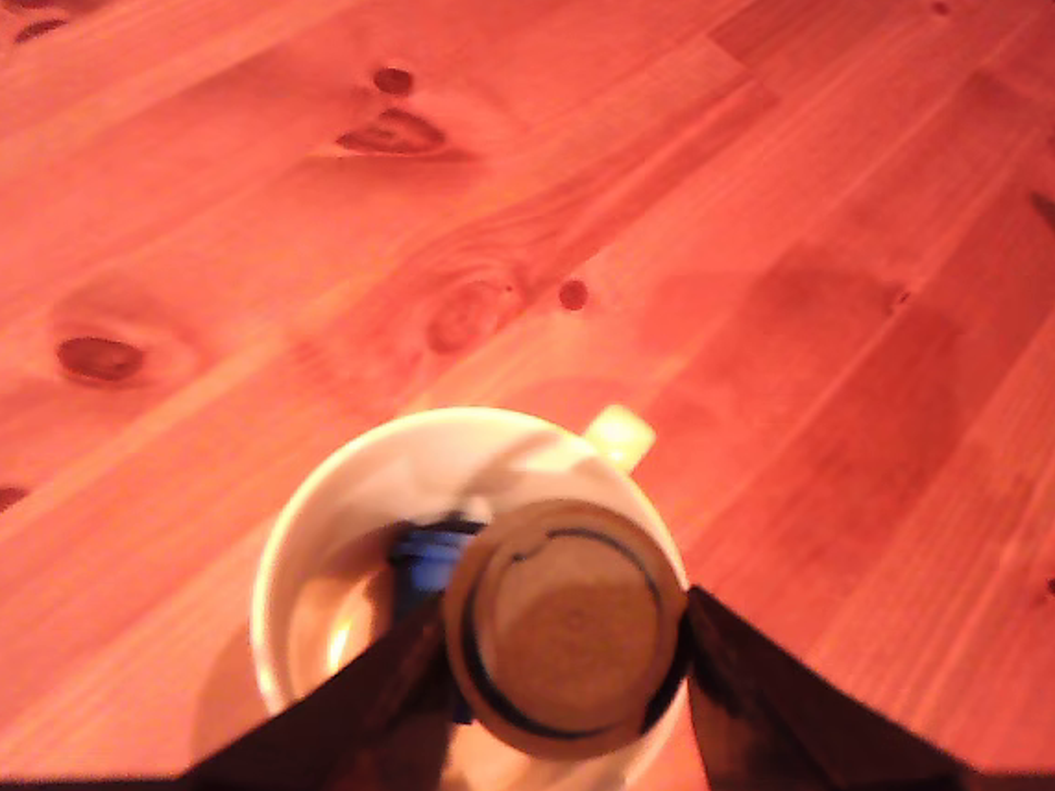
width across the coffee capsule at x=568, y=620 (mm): 33
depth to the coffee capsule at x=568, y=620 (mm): 114
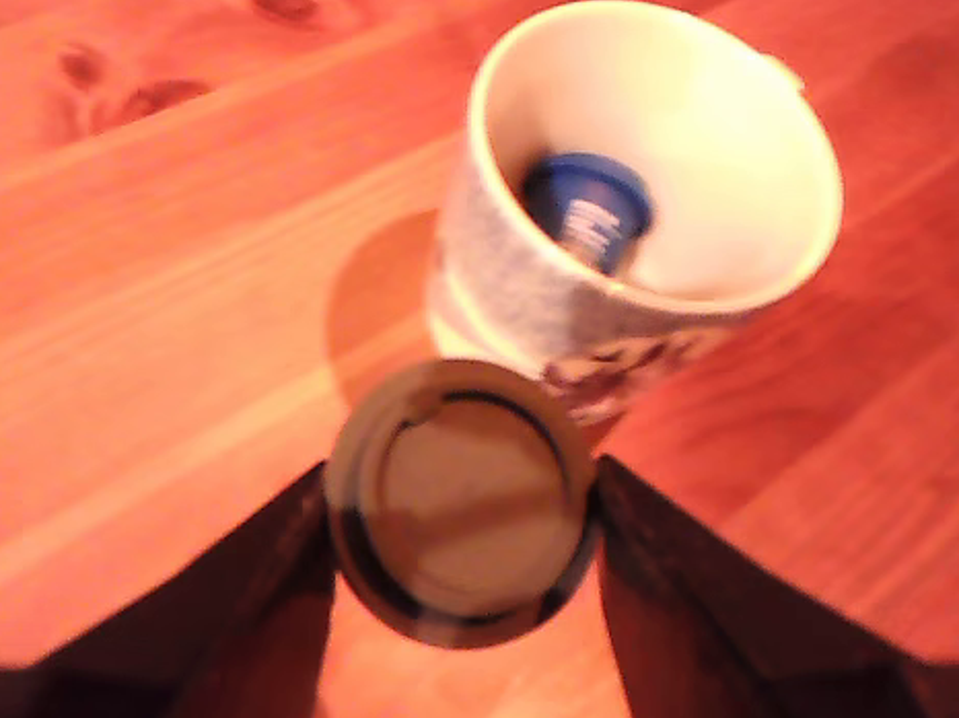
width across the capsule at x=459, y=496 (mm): 33
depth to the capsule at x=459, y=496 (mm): 116
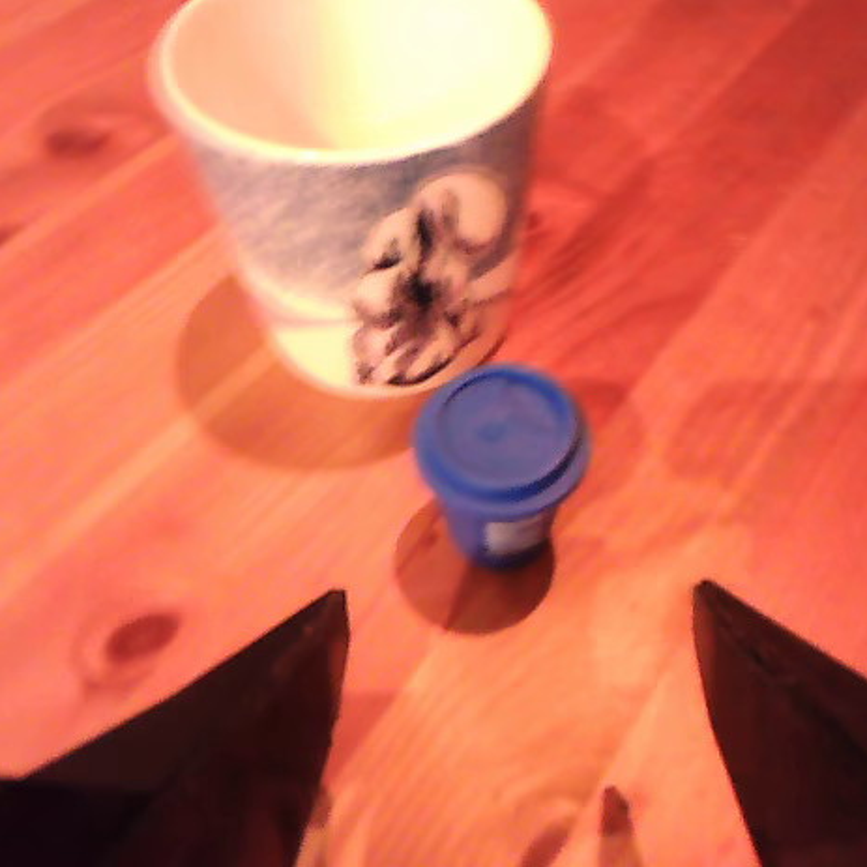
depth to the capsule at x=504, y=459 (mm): 167
